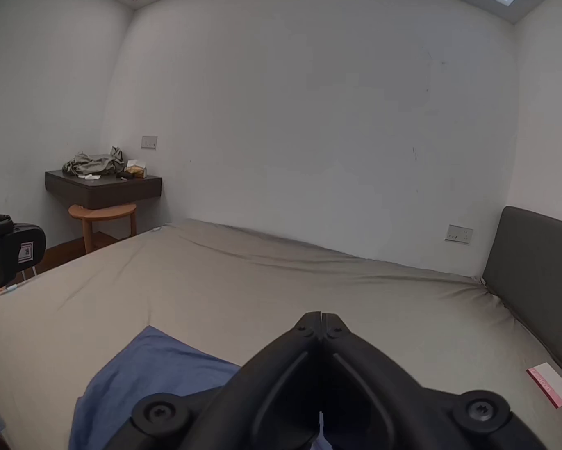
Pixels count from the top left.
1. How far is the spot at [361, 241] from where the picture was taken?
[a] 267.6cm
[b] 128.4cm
[b]
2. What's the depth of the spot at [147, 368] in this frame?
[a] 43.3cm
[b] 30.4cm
[a]
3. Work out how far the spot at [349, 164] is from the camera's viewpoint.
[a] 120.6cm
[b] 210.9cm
[a]
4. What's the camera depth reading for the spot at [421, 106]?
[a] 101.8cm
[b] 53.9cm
[a]
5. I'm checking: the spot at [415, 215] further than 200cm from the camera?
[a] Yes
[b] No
[b]
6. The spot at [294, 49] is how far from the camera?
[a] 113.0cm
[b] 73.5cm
[a]
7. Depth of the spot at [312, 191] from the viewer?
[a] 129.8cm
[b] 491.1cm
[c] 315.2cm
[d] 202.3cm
[a]
